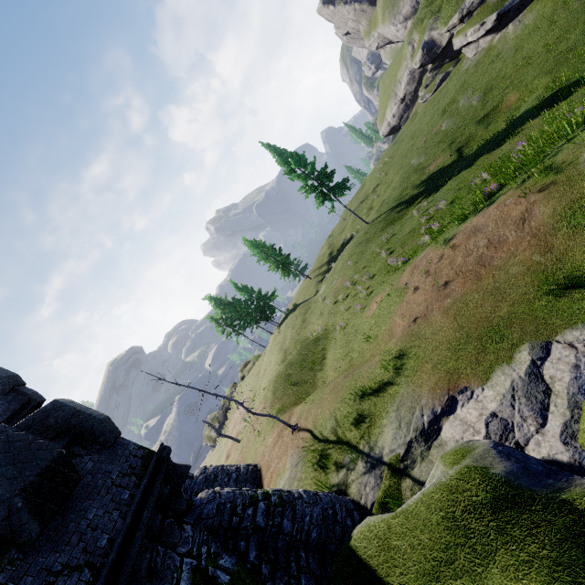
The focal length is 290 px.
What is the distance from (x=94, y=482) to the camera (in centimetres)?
655

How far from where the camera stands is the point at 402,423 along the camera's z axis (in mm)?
10234

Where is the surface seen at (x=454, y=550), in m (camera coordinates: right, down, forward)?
(3.22, 5.13, 5.81)

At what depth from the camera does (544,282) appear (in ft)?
30.0

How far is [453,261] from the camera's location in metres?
12.9

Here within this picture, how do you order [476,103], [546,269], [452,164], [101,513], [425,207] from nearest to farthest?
1. [101,513]
2. [546,269]
3. [425,207]
4. [452,164]
5. [476,103]

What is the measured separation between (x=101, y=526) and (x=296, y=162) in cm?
3231

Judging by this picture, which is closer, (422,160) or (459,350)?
(459,350)

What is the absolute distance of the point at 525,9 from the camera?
1141 inches

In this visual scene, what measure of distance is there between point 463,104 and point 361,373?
113 feet

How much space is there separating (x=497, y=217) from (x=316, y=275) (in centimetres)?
3783

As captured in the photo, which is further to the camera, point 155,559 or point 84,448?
point 84,448

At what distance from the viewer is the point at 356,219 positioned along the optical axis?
150 feet

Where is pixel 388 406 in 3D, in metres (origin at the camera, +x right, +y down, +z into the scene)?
(3.71, 4.38, 11.25)

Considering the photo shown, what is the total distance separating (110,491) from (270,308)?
38.2 metres

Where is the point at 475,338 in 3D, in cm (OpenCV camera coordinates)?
(620, 156, 990)

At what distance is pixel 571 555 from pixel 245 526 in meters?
6.93

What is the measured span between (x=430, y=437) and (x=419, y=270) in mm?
8722

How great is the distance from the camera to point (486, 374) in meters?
8.95

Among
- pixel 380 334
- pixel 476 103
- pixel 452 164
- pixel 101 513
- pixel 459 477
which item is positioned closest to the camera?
pixel 101 513

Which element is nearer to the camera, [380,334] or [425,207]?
[380,334]

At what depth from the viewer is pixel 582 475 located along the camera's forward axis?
6.05 meters

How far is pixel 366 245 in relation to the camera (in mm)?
30641
